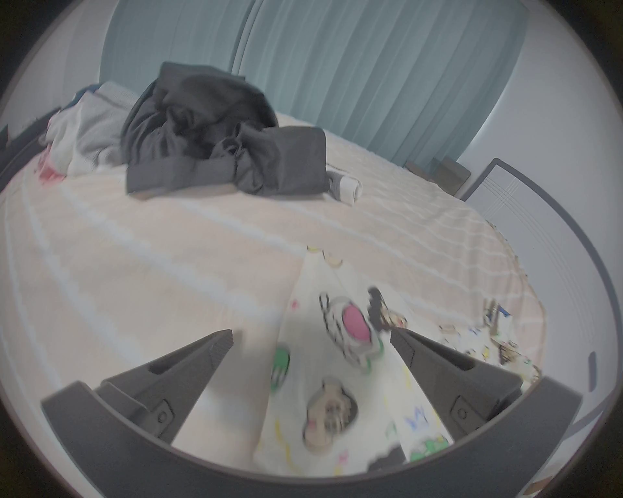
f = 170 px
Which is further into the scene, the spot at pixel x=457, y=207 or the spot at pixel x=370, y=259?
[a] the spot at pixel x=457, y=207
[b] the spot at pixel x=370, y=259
a
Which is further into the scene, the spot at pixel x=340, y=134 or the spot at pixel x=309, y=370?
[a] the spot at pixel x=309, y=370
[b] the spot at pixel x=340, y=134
b
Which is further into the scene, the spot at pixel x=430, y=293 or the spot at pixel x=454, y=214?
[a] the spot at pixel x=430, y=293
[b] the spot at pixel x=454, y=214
b
